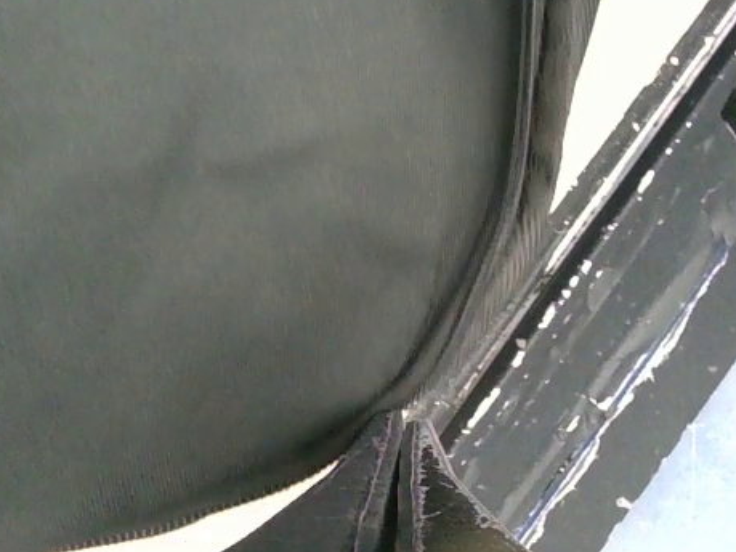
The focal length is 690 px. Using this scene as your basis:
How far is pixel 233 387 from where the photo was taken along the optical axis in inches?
8.35

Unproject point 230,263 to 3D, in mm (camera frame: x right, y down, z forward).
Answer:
(-39, -3, 204)

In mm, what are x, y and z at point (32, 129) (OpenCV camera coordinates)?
(-79, -34, 174)

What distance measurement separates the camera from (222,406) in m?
0.211

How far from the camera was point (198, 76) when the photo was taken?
0.623 feet

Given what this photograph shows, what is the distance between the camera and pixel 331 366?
22.6 cm

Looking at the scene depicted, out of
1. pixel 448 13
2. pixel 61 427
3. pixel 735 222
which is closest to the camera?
pixel 61 427

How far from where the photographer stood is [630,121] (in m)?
0.269

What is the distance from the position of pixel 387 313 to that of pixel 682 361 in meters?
0.162

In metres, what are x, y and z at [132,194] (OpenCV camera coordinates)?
(-0.061, -0.021, 0.188)

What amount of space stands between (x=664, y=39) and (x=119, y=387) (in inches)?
9.15

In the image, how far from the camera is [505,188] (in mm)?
244

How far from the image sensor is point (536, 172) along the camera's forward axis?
0.243 meters

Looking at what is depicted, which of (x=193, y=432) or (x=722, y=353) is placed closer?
(x=193, y=432)

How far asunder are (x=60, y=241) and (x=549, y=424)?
0.202 m

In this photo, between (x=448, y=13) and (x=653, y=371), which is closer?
(x=448, y=13)

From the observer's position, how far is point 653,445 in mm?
315

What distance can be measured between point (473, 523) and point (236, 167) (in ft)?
0.459

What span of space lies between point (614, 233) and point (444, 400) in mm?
98

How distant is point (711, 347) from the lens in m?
0.314

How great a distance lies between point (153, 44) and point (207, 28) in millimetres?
15

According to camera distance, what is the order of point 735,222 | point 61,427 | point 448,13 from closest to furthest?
point 61,427
point 448,13
point 735,222

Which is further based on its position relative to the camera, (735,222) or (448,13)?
(735,222)
